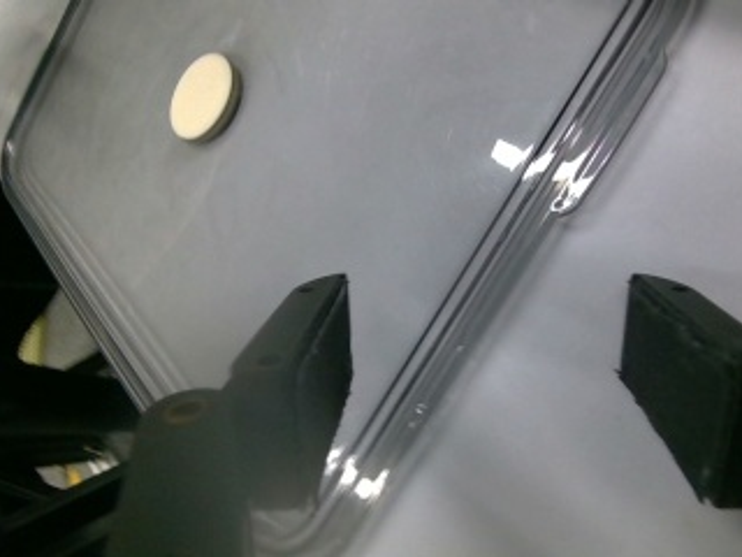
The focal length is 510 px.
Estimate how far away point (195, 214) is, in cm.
18.9
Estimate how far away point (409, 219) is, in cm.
14.0
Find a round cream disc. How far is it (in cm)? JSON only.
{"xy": [207, 89], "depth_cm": 19.1}
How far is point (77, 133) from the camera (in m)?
0.248
